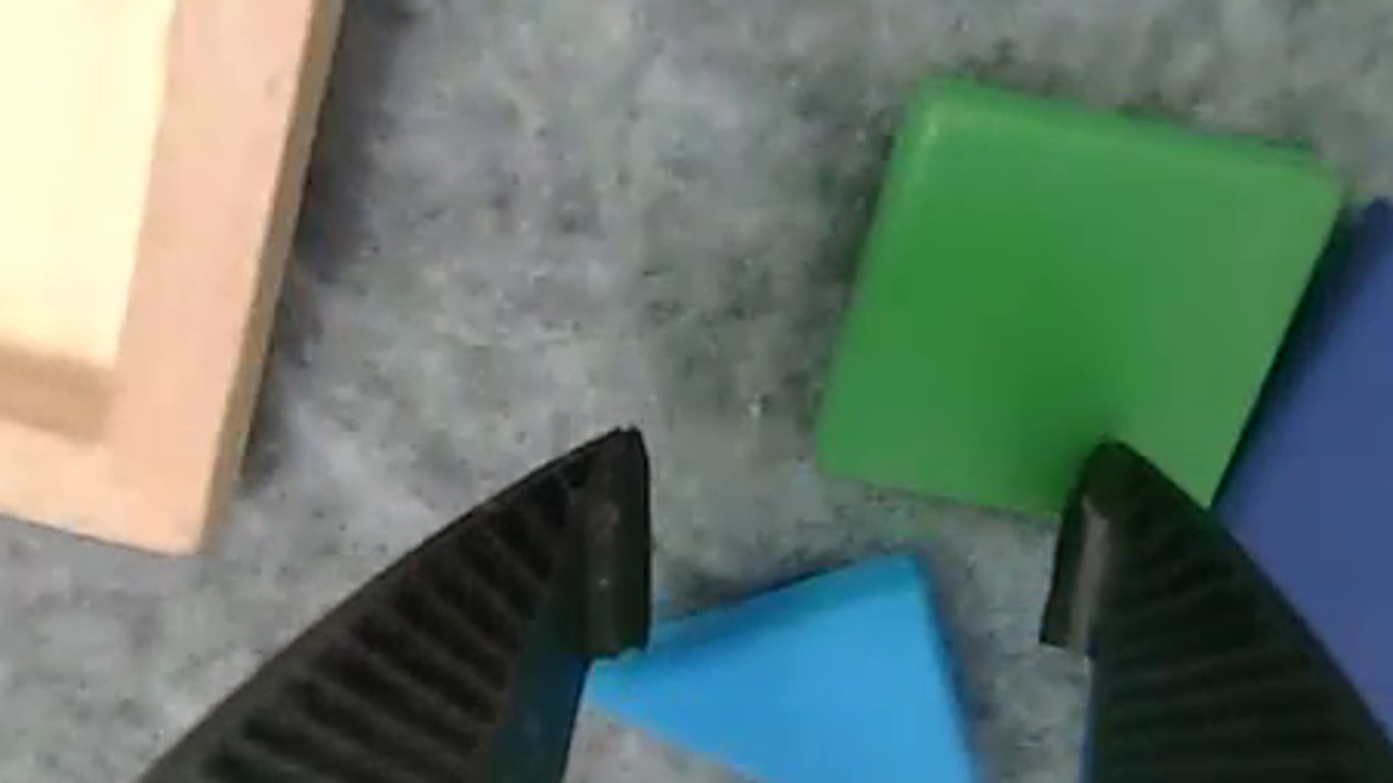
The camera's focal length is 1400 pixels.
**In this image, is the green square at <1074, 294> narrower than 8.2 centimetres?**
yes

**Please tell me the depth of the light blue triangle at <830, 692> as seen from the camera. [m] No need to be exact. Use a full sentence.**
From the lens, the light blue triangle at <830, 692> is about 0.13 metres away.

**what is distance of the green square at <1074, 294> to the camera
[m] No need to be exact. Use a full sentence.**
Relative to the camera, the green square at <1074, 294> sits at a depth of 0.11 metres.

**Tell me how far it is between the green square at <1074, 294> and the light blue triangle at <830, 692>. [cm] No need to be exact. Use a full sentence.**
The direct distance between the green square at <1074, 294> and the light blue triangle at <830, 692> works out to 5 centimetres.

